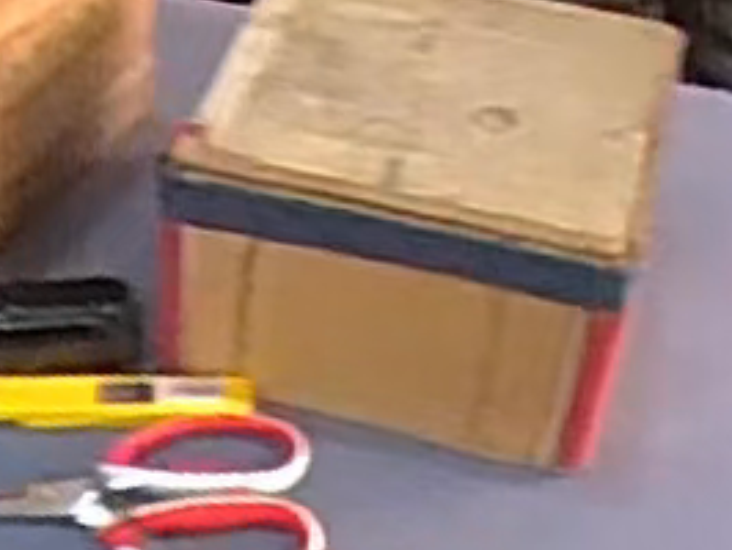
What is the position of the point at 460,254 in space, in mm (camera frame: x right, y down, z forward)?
(41, -9, 779)

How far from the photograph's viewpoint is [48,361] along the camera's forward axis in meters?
0.833

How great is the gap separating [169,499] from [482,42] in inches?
10.77

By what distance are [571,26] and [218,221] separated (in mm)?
227

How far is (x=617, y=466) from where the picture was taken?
82.4 cm

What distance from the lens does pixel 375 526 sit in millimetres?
784

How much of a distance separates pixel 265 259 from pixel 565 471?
0.167 metres

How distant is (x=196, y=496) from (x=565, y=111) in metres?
0.257

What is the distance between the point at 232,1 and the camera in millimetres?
1129

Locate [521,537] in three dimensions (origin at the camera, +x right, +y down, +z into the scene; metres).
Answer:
(0.067, 0.115, 0.792)

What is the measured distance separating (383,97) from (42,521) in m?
0.253

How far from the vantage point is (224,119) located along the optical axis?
828mm

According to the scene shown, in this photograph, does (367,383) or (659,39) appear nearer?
(367,383)

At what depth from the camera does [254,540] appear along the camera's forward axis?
770mm

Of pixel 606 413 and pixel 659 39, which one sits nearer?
pixel 606 413

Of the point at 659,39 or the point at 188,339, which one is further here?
the point at 659,39

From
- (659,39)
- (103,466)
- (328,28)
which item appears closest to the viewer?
(103,466)

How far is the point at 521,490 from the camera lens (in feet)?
2.687

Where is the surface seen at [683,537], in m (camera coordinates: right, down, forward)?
(0.141, 0.117, 0.816)

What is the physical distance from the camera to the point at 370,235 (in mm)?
784

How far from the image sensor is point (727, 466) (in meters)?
0.854

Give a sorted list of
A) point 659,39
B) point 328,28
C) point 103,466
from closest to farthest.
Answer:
point 103,466, point 328,28, point 659,39

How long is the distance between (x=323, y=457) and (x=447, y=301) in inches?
3.79
